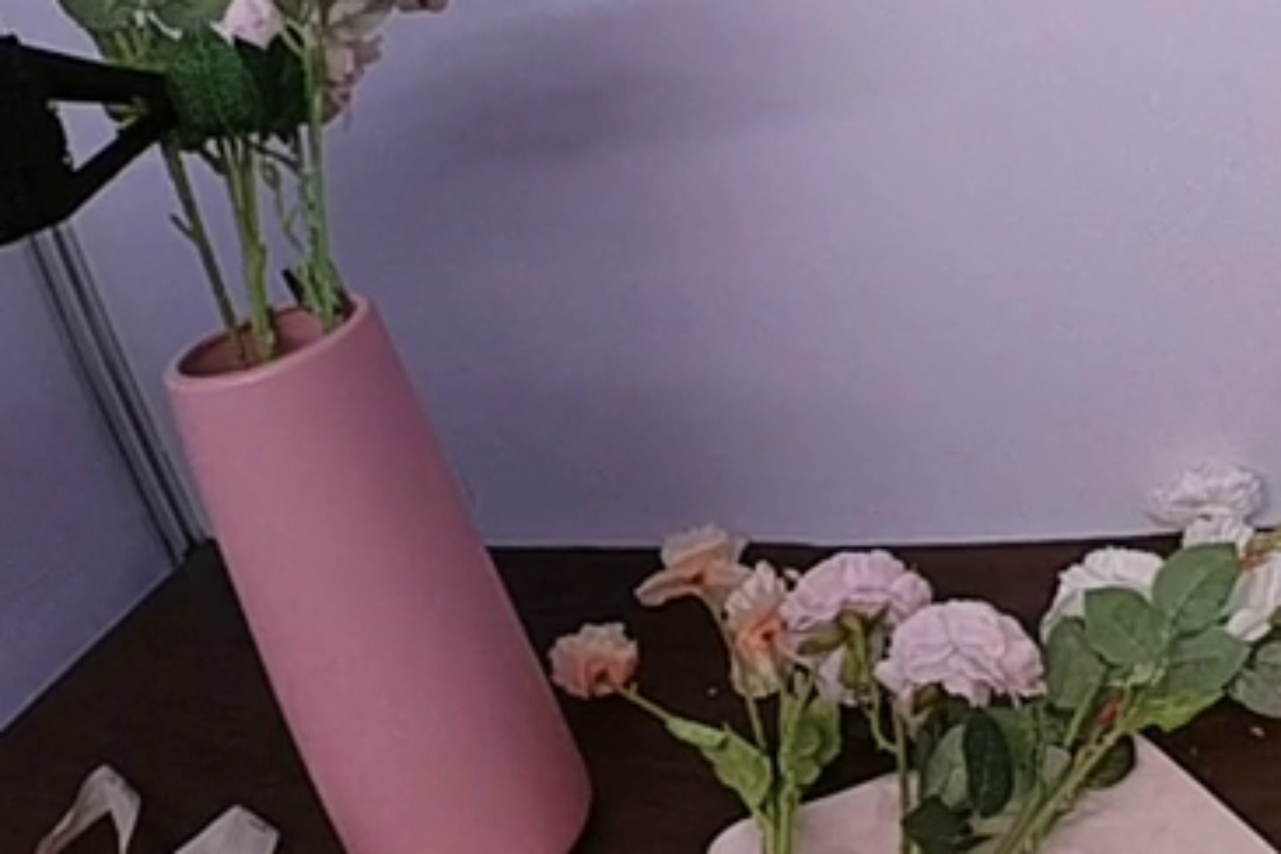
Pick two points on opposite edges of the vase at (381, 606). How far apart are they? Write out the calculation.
Physical size: about 10.1 cm
Opposite edges: (262, 658), (488, 561)
Apparent size = sqrt((488 - 262)^2 + (658 - 561)^2) = 246 px
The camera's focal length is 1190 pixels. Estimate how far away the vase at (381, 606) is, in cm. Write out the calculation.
Depth = focal length * physical size / apparent size = 1190 * 10.1 / 246 = 48.9 cm
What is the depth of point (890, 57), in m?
0.583
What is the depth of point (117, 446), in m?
0.939
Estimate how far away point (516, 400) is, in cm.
77.2
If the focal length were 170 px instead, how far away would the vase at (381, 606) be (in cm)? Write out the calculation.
Depth = focal length * physical size / apparent size = 170 * 10.1 / 246 = 7.0 cm
